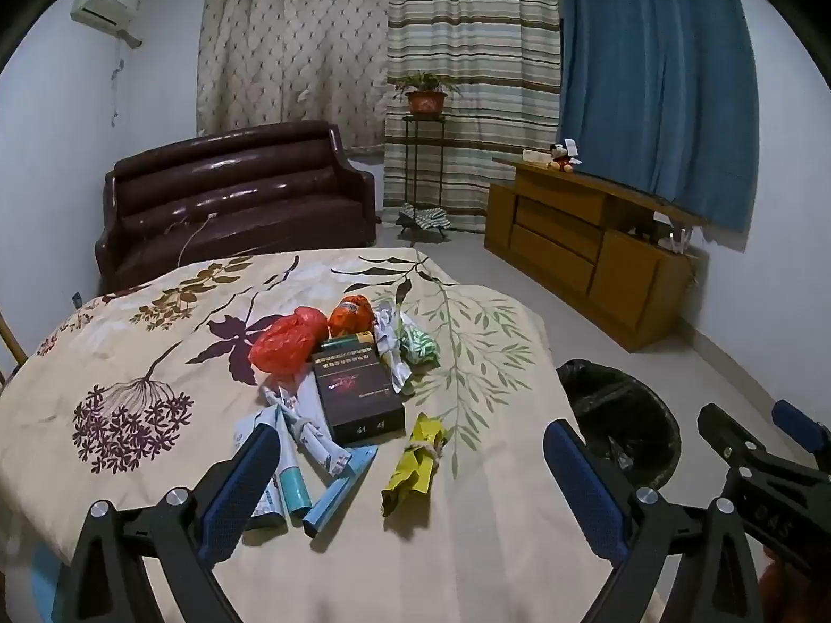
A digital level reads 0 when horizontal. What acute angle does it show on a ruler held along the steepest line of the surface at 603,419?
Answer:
64 deg.
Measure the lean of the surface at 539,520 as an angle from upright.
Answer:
90 deg.
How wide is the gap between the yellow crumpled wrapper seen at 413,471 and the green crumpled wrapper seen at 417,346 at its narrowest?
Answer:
6.6 cm.
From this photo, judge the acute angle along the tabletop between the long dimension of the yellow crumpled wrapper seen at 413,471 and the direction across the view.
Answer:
72 deg.
